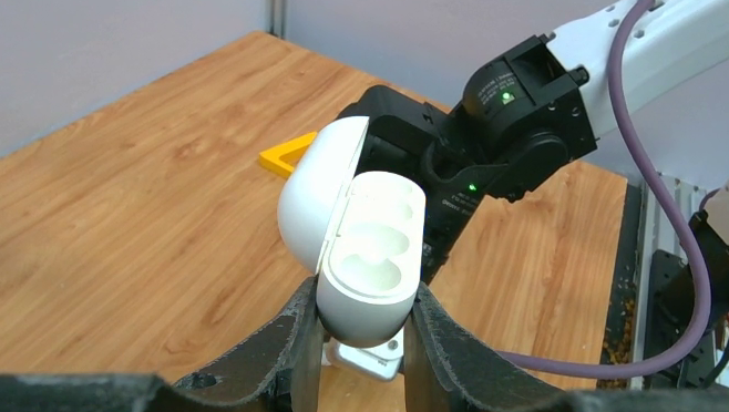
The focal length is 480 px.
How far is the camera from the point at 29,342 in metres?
0.411

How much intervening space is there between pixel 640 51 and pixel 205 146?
52.5 cm

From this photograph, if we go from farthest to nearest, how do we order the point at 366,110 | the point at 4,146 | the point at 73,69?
the point at 73,69, the point at 4,146, the point at 366,110

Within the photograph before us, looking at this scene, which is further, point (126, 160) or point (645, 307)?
point (126, 160)

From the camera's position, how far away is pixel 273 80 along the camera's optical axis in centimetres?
79.6

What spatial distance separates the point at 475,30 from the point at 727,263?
0.514 metres

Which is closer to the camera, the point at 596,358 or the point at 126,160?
the point at 596,358

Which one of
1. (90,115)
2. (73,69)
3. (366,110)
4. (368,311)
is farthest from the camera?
(90,115)

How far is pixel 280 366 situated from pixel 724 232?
0.513 metres

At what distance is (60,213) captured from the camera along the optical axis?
52.2cm

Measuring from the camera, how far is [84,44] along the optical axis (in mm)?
616

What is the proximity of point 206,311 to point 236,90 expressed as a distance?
41.0cm

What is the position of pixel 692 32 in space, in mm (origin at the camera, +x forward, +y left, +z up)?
(267, -183, 96)

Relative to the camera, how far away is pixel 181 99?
28.14 inches

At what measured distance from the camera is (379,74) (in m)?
0.921

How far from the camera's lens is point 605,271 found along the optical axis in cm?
59.1

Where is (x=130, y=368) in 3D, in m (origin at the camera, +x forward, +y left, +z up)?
(0.409, 0.204, -0.141)

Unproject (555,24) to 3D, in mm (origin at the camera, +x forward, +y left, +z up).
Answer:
(735, -290, 274)

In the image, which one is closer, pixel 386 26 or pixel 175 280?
pixel 175 280

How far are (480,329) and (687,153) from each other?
51.1cm

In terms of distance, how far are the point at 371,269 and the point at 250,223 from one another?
18.21 inches

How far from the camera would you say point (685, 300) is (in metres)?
0.518

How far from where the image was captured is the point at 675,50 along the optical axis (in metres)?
0.273
